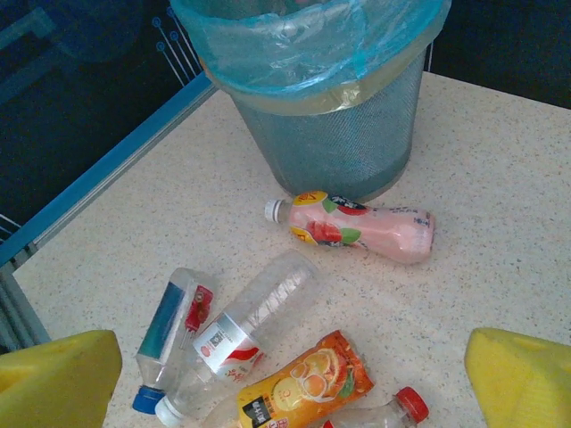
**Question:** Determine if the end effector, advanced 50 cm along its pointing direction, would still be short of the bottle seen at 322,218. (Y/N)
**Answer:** N

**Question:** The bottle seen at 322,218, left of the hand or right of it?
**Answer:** right

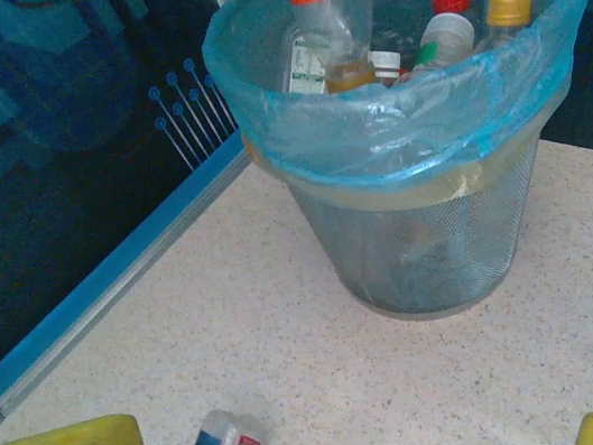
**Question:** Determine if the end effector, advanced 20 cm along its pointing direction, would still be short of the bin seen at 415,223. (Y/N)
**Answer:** Y

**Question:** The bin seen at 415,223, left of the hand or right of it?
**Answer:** right

